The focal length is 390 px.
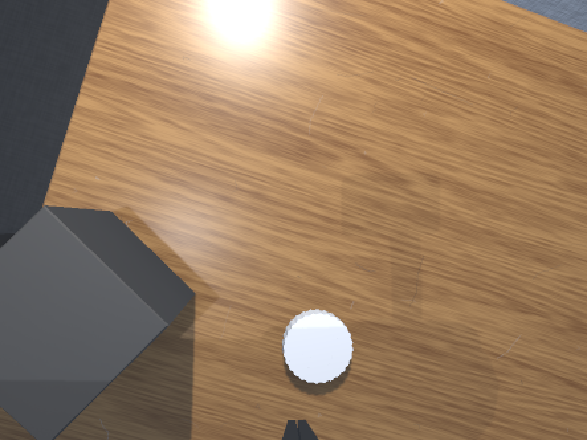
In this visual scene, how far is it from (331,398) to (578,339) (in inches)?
7.60

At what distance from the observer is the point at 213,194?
272 mm

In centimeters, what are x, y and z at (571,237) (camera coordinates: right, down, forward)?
(21.0, 1.4, 30.0)

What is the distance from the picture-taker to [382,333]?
28.4 centimetres

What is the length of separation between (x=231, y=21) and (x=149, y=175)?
0.402 ft

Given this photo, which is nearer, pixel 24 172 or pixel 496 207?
pixel 496 207

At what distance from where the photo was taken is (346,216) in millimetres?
282

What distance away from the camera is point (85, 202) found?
0.864ft

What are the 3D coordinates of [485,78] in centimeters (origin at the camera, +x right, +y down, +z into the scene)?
(14.1, -10.4, 29.4)

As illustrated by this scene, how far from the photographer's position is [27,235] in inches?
6.97

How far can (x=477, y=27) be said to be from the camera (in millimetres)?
293

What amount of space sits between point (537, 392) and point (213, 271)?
0.259m

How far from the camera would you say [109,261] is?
0.615 ft

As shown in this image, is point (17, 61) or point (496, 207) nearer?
point (496, 207)

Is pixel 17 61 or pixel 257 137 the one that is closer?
pixel 257 137

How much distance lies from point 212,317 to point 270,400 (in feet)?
0.241

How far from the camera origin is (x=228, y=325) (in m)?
0.273
